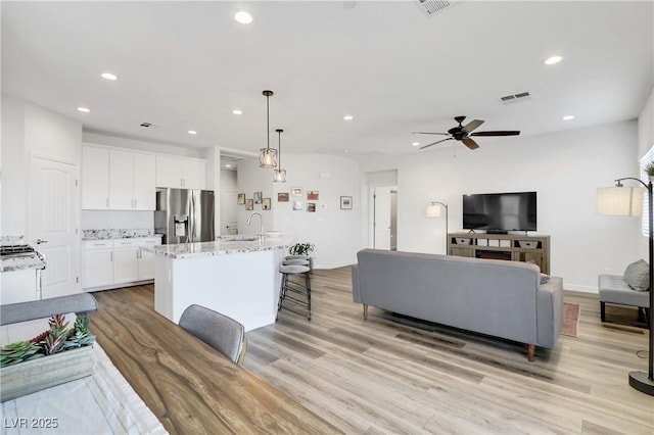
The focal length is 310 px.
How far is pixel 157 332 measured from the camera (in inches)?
46.5

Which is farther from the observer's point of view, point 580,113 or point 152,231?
point 152,231

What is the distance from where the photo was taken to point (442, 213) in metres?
6.85

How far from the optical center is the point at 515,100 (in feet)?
12.9

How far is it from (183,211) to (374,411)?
17.1ft

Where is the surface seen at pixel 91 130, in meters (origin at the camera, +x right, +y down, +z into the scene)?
(-3.98, -1.48, 5.29)

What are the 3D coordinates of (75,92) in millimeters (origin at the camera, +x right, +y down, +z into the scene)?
(-2919, -1450, 3621)

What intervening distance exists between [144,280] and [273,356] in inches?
159

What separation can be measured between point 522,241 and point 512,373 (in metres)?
3.66

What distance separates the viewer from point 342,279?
6.25 m

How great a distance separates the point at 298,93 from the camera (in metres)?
3.68

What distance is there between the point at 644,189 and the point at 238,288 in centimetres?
405

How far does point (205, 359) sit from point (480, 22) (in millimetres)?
2815

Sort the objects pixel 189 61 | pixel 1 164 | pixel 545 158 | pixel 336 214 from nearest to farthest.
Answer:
1. pixel 189 61
2. pixel 1 164
3. pixel 545 158
4. pixel 336 214

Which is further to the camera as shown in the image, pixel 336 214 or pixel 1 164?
pixel 336 214

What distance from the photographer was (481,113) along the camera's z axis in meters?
4.43

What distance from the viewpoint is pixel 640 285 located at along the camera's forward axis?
344 centimetres

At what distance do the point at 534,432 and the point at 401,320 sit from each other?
1.97 m

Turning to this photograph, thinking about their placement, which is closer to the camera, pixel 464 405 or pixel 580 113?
pixel 464 405

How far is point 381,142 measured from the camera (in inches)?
244

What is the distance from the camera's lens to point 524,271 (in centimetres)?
270

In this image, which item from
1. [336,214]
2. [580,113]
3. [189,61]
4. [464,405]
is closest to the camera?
[464,405]

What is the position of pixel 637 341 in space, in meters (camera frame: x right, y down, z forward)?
(3.15, 1.26, 3.17)
